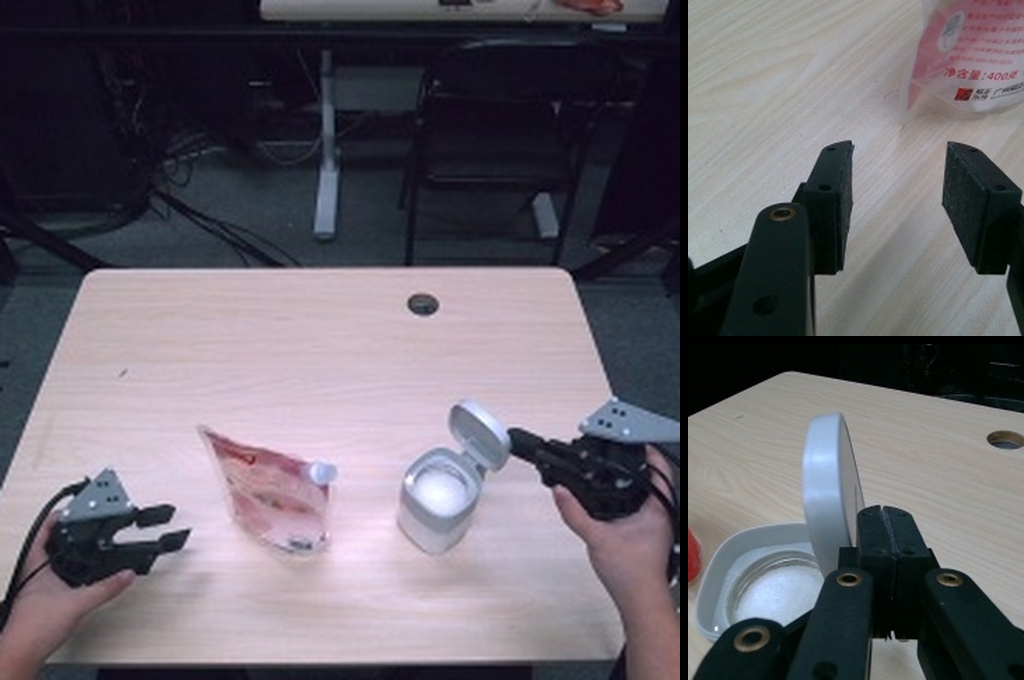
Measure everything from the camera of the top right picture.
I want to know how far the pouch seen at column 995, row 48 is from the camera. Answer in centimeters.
About 13.1 centimeters.
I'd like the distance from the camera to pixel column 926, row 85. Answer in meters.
About 0.154 meters.
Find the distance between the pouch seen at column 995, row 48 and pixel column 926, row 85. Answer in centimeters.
About 3.6 centimeters.
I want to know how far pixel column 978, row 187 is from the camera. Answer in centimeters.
About 7.9 centimeters.
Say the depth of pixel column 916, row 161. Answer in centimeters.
About 16.4 centimeters.
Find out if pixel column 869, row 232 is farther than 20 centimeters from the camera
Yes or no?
No.
